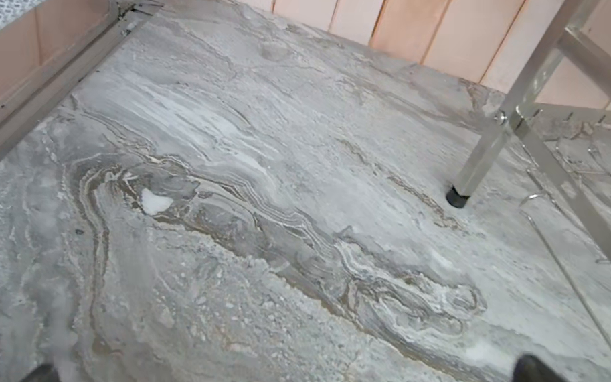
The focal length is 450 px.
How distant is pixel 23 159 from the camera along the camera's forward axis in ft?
0.934

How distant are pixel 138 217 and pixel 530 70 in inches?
10.37

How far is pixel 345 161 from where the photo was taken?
0.365 m

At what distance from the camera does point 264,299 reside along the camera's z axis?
0.268 meters

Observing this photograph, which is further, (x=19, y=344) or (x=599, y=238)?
(x=599, y=238)

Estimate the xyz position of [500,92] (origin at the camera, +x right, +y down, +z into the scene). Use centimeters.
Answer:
(21.9, -10.7, 50.8)

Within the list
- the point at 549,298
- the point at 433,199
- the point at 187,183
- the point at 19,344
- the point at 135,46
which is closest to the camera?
the point at 19,344

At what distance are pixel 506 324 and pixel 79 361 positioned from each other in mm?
249

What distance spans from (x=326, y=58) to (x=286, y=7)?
0.084 m

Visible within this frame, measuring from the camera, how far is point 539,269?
0.344 meters

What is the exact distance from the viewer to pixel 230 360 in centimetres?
24.3

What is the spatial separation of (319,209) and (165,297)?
0.119 meters

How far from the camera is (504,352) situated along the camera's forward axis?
29.1 centimetres

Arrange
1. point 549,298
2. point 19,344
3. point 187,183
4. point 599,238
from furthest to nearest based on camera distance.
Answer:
1. point 549,298
2. point 187,183
3. point 599,238
4. point 19,344

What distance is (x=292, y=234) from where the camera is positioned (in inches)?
11.95

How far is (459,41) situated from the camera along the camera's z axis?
49.1 centimetres

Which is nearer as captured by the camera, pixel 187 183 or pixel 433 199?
pixel 187 183

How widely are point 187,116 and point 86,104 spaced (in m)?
0.075

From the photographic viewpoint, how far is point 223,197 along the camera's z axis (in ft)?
1.009

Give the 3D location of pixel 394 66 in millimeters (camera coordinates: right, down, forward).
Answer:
(97, -129, 485)

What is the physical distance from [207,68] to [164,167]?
12.5 cm

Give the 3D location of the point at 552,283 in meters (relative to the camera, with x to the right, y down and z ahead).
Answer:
(0.174, 0.059, 0.339)

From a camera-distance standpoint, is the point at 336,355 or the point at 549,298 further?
the point at 549,298
